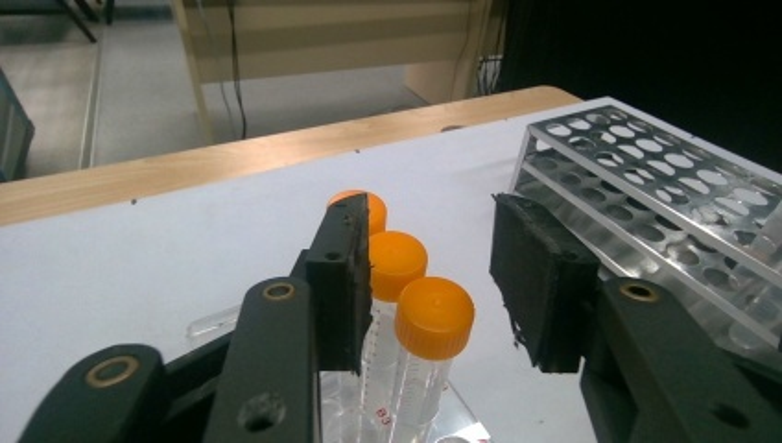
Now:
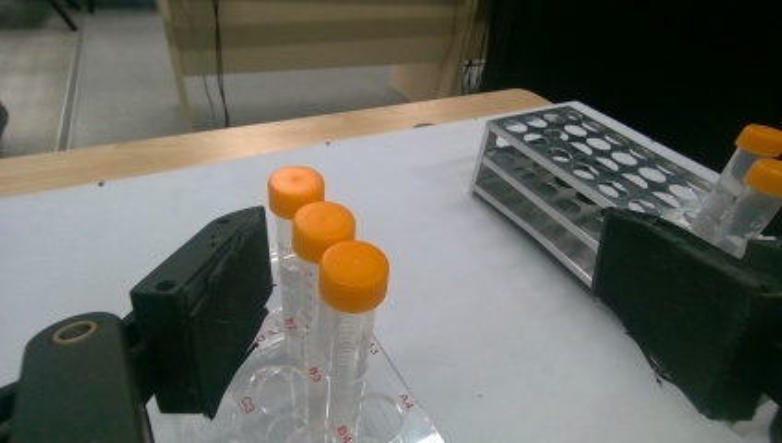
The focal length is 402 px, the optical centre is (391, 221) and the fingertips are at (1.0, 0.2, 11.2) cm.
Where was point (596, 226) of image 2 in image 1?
[652, 234]
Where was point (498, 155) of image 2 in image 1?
[538, 160]
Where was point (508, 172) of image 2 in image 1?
[550, 177]
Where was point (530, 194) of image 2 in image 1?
[576, 200]
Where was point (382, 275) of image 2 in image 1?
[467, 319]
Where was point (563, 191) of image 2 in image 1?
[612, 196]
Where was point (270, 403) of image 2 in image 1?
out of view
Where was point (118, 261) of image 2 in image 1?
[156, 282]
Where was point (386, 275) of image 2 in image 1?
[471, 318]
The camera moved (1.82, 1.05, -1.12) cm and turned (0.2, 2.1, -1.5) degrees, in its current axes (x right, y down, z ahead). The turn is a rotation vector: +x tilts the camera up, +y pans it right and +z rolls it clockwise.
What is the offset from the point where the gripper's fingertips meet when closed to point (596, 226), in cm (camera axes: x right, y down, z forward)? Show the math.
Same point in image 1: (652, 234)
Lens distortion: small
Without the rotation = (652, 234) rotated by (-0.2, -2.1, 1.5) degrees = (631, 242)
Disparity in x = 631 − 596 = 35 px
Pixels from centre = 631 − 391 = 240 px
Depth = (focal length × move right − pixels from centre × move ahead) ÷ disparity = (402 × 1.82 − 240 × (-1.12)) ÷ 35 = (731.64 − (-268.8)) ÷ 35 = 1000.44 ÷ 35 = 28.6 cm
Right of the camera = (x − centre x) × depth ÷ focal length = (596 − 391) × 28.6 ÷ 402 = 14.6 cm
Down from the camera = (y − centre y) × depth ÷ focal length = (226 − 221) × 28.6 ÷ 402 = 0.4 cm
From the fingertips = (right, down, depth) − fingertips = (14.6, 0.4, 28.6) − (1.0, 0.2, 11.2) = (13.6, 0.2, 17.4) cm
Between the fingers? no
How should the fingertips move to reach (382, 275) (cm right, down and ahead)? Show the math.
Same point in image 1: (467, 319)
Lens distortion: small
Without the rotation = (467, 319) rotated by (-0.2, -2.1, 1.5) degrees = (449, 322)
Disparity in x = 449 − 382 = 67 px
Pixels from centre = 449 − 391 = 58 px
Depth = (focal length × move right − pixels from centre × move ahead) ÷ disparity = (402 × 1.82 − 58 × (-1.12)) ÷ 67 = (731.64 − (-64.96)) ÷ 67 = 796.6 ÷ 67 = 11.9 cm
Right of the camera = (x − centre x) × depth ÷ focal length = (382 − 391) × 11.9 ÷ 402 = -0.3 cm
Down from the camera = (y − centre y) × depth ÷ focal length = (275 − 221) × 11.9 ÷ 402 = 1.6 cm
From the fingertips = (right, down, depth) − fingertips = (-0.3, 1.6, 11.9) − (1.0, 0.2, 11.2) = (-1.3, 1.4, 0.7) cm
Between the fingers? maybe
